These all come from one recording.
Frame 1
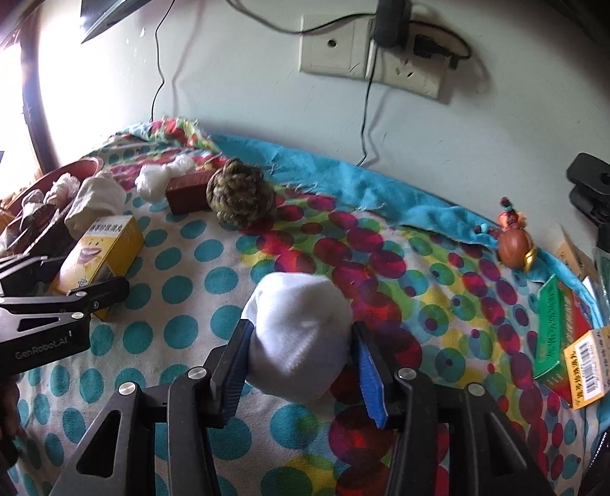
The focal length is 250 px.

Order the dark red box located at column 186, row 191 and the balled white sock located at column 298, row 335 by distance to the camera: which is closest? The balled white sock
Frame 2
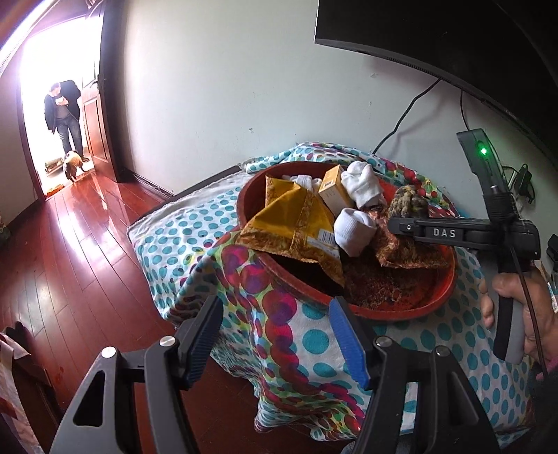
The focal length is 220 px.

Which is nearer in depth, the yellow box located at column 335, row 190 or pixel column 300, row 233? Pixel column 300, row 233
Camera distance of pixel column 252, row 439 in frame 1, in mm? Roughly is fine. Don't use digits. Ninety-two millimetres
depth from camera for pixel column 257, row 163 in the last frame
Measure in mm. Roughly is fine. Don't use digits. Six hundred sixty-five millimetres
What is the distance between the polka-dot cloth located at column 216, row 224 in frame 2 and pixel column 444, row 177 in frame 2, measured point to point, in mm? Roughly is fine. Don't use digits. Six hundred nine millimetres
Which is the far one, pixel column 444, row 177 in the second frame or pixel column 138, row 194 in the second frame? Pixel column 138, row 194 in the second frame
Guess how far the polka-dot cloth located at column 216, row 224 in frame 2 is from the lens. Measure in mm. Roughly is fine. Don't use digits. Five hundred four millimetres
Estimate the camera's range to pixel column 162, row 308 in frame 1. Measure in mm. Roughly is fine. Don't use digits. One hundred forty-two millimetres
